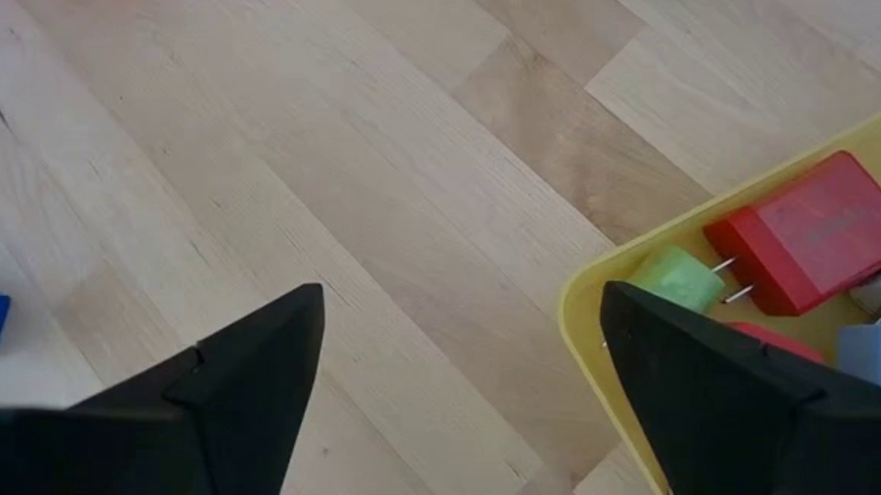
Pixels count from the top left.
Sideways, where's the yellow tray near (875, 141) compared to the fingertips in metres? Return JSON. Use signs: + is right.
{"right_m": 0.191}

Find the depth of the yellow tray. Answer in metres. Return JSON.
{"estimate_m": 0.218}

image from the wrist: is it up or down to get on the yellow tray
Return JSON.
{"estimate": "up"}

